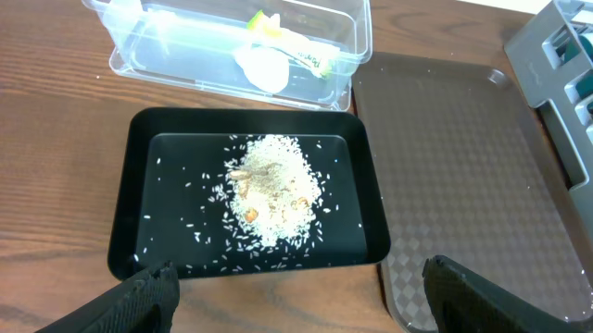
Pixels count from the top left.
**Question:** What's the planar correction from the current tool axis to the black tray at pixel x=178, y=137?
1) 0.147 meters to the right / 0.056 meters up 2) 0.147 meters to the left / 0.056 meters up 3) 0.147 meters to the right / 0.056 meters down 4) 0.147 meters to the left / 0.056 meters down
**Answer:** 4

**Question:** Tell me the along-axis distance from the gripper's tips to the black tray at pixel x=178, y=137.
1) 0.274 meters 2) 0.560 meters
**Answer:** 1

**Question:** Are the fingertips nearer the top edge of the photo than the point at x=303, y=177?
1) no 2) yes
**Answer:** 1

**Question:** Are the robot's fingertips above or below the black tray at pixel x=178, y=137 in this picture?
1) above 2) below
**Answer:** 2

